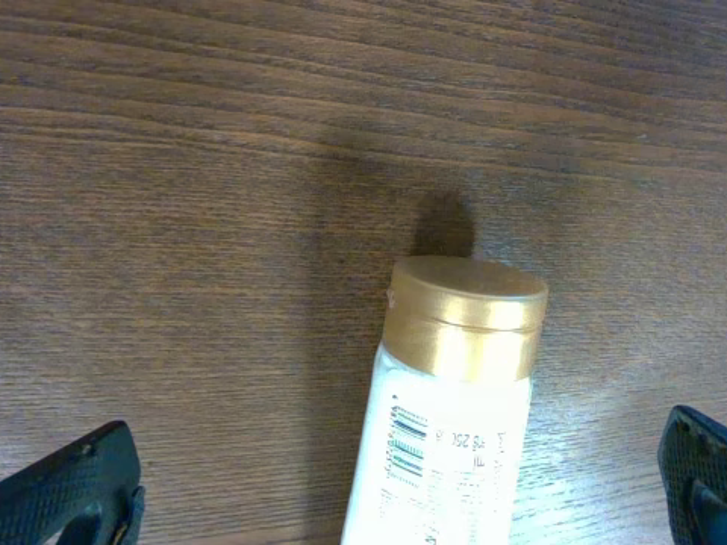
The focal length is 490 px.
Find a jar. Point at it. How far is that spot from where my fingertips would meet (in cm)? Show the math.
Where the fingertips would meet: at (383, 447), depth ≈ 9.5 cm
Jar: at (438, 467), depth ≈ 14.4 cm
Ahead = object depth - fingertip depth = 14.4 - 9.5 = 4.9 cm
Right of the fingertips ≈ 1.6 cm
Down from the fingertips ≈ 2.3 cm
Distance = sqrt(ahead^2 + right^2 + down^2) = sqrt(4.9^2 + 1.6^2 + 2.3^2) = 5.6 cm
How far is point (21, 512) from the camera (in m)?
0.066
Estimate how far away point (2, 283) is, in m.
0.146
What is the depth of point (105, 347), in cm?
15.8
